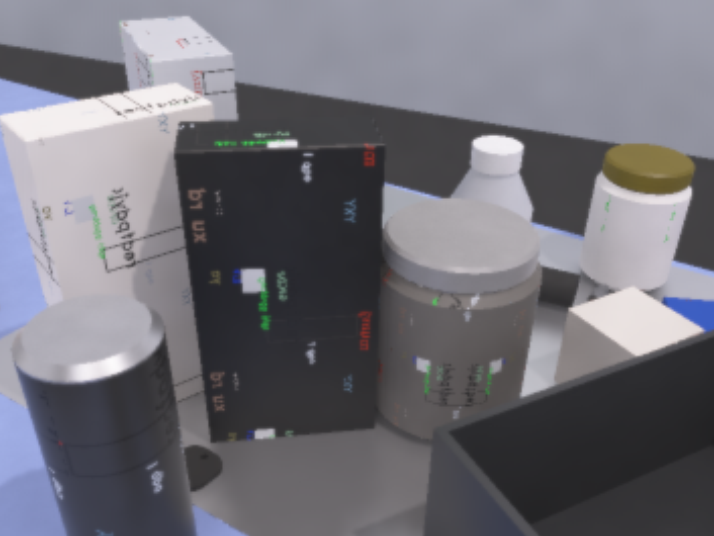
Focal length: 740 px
Range to the jar seen at x=636, y=217, in inches? Approx. 20.2 inches
Depth to the surface at x=174, y=363, please. (Unit: inches) Approx. 16.5 inches
Say which is nearer to the lens: the surface at x=437, y=439 or the surface at x=640, y=381. The surface at x=437, y=439
Quick one: depth of the surface at x=348, y=191, in inches? Approx. 13.4 inches
